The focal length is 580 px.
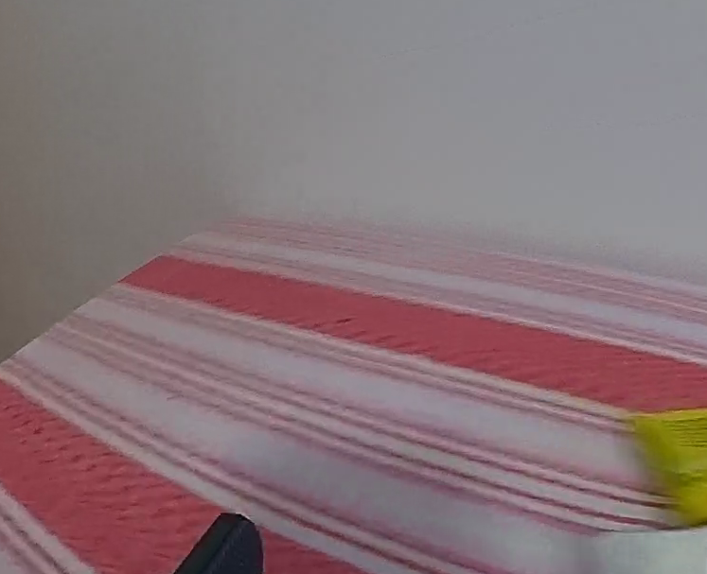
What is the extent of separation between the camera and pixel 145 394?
0.28 m

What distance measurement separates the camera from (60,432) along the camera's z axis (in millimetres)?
256

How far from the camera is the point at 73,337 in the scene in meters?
0.34

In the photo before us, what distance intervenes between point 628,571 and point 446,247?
10.59 inches

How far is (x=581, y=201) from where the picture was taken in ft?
1.13

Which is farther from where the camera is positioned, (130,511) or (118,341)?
(118,341)

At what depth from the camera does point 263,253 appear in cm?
41.0

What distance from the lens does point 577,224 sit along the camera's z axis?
351 mm

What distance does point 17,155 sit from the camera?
675 mm

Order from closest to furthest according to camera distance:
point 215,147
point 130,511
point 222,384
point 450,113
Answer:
point 130,511 < point 222,384 < point 450,113 < point 215,147

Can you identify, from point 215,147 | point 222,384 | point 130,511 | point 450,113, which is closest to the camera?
point 130,511

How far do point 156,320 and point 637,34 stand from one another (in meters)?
0.32

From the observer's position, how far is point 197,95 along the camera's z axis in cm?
47.1

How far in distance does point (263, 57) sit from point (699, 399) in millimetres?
375

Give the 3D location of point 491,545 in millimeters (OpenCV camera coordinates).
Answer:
(43, 85, 176)

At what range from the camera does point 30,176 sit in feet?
2.20

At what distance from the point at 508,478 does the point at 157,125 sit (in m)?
0.45

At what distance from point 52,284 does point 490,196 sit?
0.64 metres

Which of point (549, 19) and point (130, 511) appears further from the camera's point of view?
point (549, 19)

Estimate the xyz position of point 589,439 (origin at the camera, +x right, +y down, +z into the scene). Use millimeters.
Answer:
(93, 61, 214)

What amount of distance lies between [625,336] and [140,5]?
0.48 meters

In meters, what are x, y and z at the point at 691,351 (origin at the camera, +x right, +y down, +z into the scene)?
(0.167, 0.030, 0.254)

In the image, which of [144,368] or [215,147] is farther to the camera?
[215,147]
